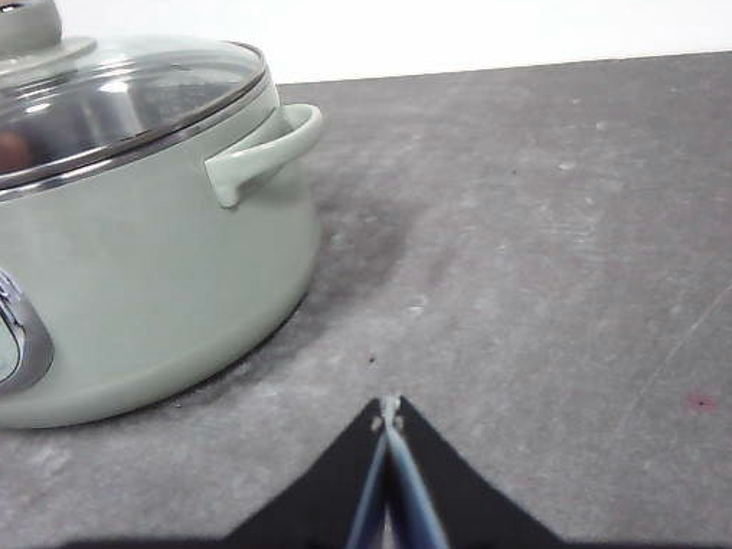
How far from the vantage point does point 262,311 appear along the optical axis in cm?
34.3

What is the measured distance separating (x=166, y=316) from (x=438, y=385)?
0.135m

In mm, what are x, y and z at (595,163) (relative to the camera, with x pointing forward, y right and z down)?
(500, 178, -86)

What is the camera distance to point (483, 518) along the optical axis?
0.083m

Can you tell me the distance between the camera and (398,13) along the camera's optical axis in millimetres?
777

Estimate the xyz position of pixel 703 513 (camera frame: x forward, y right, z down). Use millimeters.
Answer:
(235, 125, 88)

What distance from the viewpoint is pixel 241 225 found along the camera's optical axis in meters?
0.320

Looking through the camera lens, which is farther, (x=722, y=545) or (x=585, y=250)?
(x=585, y=250)

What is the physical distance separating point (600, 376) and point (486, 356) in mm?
57

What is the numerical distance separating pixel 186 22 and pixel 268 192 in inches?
25.76

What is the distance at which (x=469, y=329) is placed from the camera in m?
0.354

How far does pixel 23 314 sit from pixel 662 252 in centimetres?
33.7

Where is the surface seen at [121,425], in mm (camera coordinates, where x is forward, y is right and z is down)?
(340, -126, 78)

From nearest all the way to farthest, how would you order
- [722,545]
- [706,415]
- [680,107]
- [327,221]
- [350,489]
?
[350,489] < [722,545] < [706,415] < [327,221] < [680,107]

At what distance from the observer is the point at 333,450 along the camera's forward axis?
10.3cm

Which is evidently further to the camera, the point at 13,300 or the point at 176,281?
the point at 176,281

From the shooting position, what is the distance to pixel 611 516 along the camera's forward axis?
24.1 centimetres

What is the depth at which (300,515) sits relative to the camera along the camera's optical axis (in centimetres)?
8.3

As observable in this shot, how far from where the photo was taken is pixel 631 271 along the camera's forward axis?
371 millimetres

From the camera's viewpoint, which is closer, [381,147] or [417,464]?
[417,464]

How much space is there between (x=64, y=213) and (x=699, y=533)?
0.273m

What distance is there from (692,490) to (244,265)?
221 mm

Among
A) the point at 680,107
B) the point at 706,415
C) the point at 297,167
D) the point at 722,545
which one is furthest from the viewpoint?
the point at 680,107
